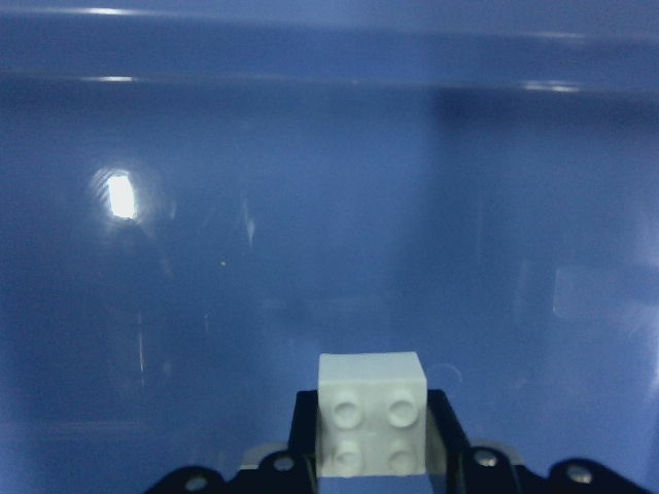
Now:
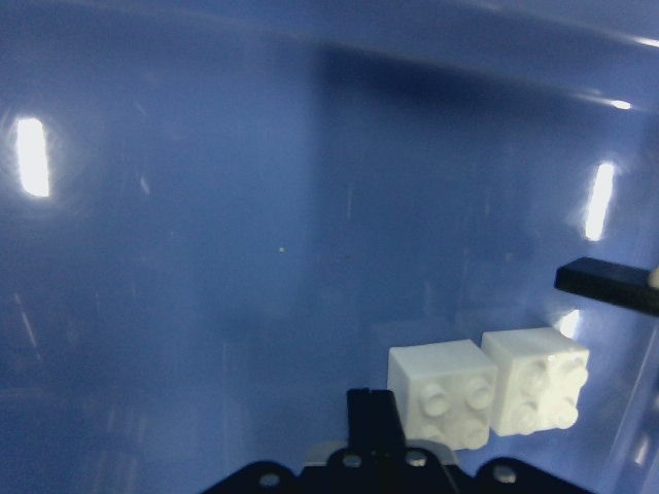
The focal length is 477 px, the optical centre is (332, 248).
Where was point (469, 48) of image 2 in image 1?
[374, 62]
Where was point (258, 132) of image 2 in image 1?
[191, 161]
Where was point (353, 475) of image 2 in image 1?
on the gripper
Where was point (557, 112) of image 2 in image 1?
[485, 109]
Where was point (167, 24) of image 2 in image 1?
[101, 81]
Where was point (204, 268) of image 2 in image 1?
[160, 284]
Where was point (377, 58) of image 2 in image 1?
[288, 83]
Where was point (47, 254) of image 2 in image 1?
[31, 280]
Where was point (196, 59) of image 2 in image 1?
[129, 106]
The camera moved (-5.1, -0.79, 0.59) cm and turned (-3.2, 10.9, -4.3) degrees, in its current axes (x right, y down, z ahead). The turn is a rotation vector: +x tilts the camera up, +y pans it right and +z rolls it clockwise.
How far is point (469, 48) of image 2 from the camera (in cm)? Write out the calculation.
In image 1: (374, 62)
Lens distortion: small
Corrected for the turn = (374, 62) rotated by (3.2, -10.9, 4.3) degrees = (298, 31)
Parallax in x = 298 − 469 = -171 px
Pixels from centre = 298 − 332 = -34 px
Depth = (focal length × move right − pixels from centre × move ahead) / parallax = (477 × (-5.1) − (-34) × 0.59) / (-171) = (-2432.7 − (-20.06)) / (-171) = -2412.64 / (-171) = 14.1 cm
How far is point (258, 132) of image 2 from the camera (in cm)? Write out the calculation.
In image 1: (191, 161)
Lens distortion: small
Corrected for the turn = (191, 161) rotated by (3.2, -10.9, 4.3) degrees = (91, 110)
Parallax in x = 91 − 258 = -167 px
Pixels from centre = 91 − 332 = -241 px
Depth = (focal length × move right − pixels from centre × move ahead) / parallax = (477 × (-5.1) − (-241) × 0.59) / (-167) = (-2432.7 − (-142.19)) / (-167) = -2290.51 / (-167) = 13.7 cm
